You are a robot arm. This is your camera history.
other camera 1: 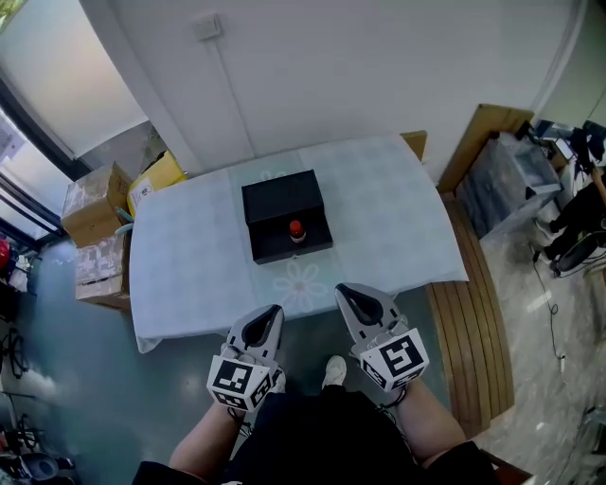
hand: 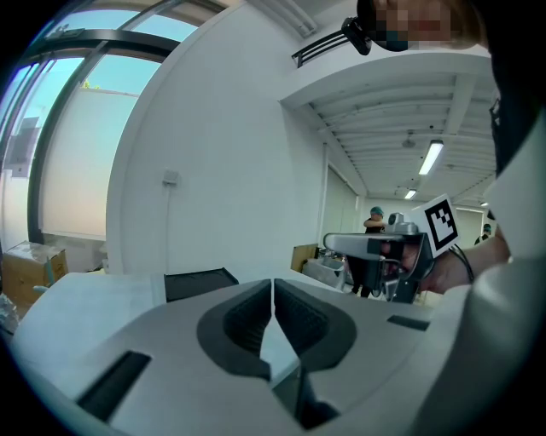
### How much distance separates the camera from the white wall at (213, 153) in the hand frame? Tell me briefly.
I'd estimate 31.3 in.

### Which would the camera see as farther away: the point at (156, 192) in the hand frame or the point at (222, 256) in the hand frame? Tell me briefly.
The point at (222, 256) in the hand frame is further.

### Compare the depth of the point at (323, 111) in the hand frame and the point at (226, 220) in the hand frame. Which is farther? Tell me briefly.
The more distant is the point at (323, 111) in the hand frame.

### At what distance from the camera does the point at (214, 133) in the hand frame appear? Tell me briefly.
Its depth is about 30.4 in.

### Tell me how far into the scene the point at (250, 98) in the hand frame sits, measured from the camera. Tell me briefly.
35.6 in or so.

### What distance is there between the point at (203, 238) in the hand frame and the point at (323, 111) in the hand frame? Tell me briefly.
84.5 in

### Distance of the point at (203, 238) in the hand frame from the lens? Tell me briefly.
32.0 in, roughly.

